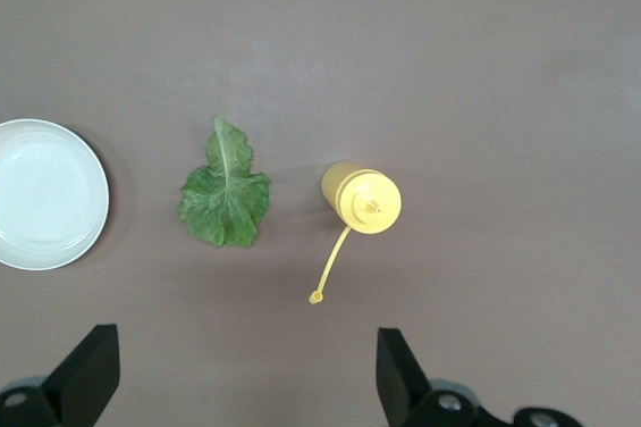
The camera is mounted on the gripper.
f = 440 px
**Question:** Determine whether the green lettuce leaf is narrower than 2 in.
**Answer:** No.

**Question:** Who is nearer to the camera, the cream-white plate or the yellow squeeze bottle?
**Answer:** The yellow squeeze bottle.

